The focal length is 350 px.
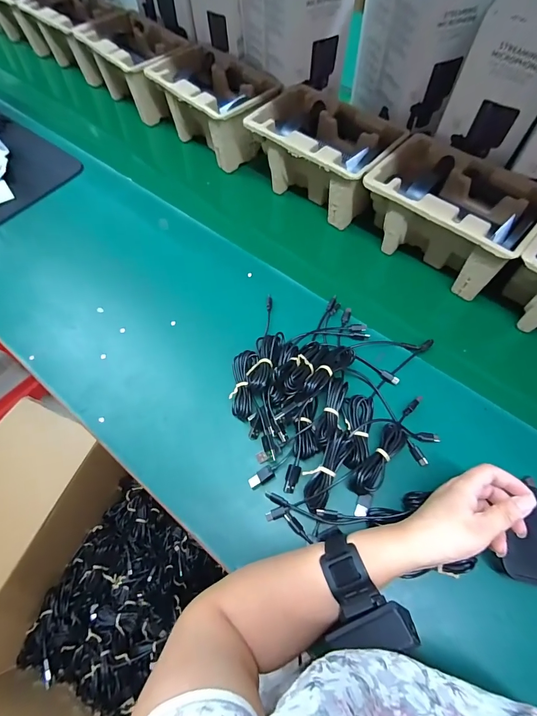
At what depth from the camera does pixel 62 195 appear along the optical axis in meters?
0.644

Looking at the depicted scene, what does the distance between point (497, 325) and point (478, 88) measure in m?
0.325

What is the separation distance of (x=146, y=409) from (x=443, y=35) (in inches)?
26.19

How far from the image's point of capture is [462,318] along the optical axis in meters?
0.553

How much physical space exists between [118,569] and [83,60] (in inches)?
43.21

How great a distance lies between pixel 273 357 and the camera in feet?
1.495

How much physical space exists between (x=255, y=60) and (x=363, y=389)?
0.643m

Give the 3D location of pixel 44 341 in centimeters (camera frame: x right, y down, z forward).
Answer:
(-32.3, -2.3, 50.7)

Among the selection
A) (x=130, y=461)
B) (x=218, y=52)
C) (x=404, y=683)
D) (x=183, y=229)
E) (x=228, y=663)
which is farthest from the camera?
(x=218, y=52)

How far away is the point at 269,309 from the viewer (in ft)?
1.681

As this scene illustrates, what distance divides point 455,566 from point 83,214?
739 millimetres

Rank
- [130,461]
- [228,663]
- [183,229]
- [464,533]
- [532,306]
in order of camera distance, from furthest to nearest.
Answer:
[183,229] → [532,306] → [130,461] → [464,533] → [228,663]

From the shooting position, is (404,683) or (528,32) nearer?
(404,683)

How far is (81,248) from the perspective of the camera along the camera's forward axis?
23.16 inches

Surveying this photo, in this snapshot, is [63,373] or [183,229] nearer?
[63,373]

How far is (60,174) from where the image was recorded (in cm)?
67.7

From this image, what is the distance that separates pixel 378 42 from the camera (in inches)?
22.56

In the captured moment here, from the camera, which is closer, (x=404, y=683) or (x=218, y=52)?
(x=404, y=683)

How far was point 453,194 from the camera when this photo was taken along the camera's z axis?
1.676 ft

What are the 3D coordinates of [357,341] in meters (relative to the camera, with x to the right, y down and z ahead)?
(0.122, -0.022, 0.486)

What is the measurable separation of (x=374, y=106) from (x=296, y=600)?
76.1 centimetres

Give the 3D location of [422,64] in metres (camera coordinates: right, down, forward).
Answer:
(0.231, -0.438, 0.536)

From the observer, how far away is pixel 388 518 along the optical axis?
377mm
